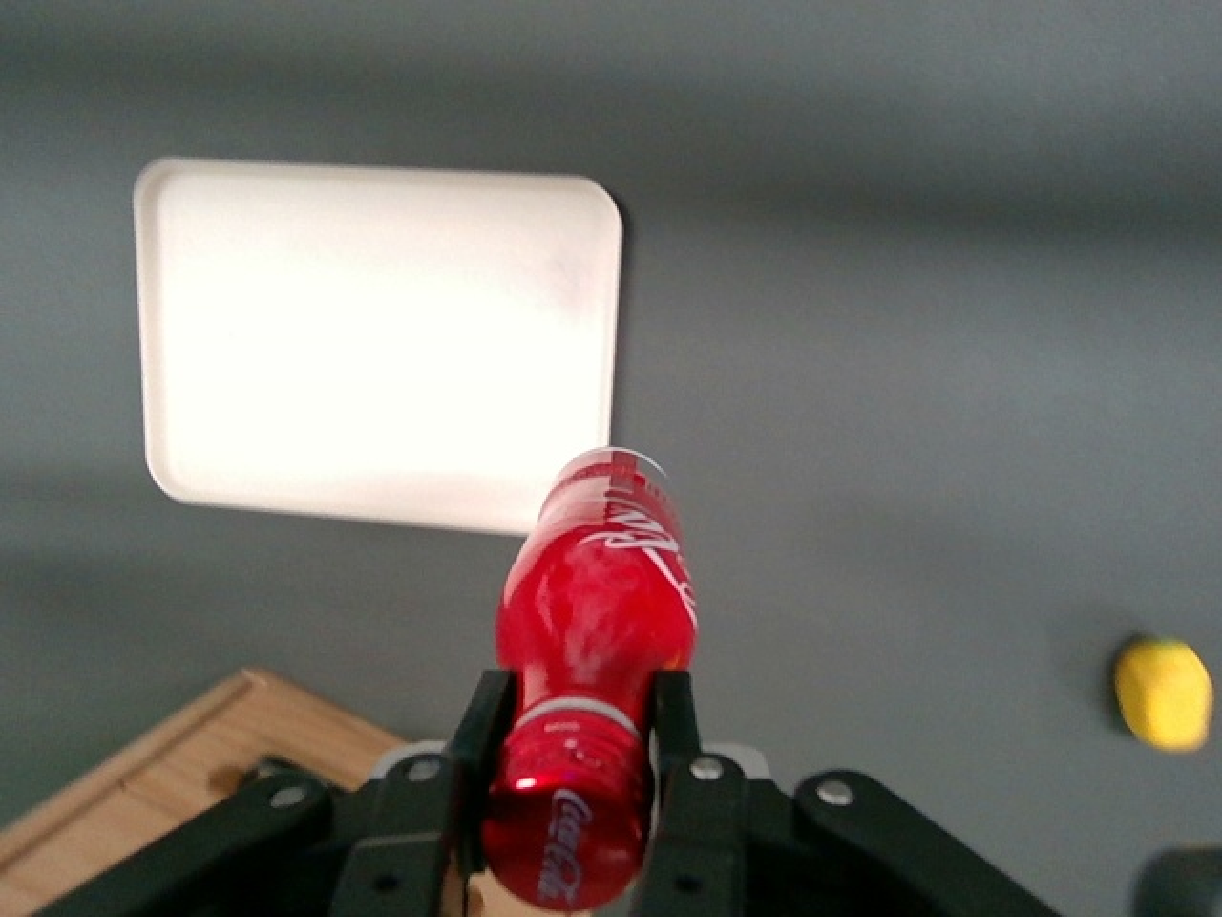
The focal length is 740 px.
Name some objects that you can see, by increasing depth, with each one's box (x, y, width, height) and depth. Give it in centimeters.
1. yellow lemon: [1113, 638, 99, 115]; 52.1 cm
2. white rectangular tray: [134, 160, 488, 373]; 57.6 cm

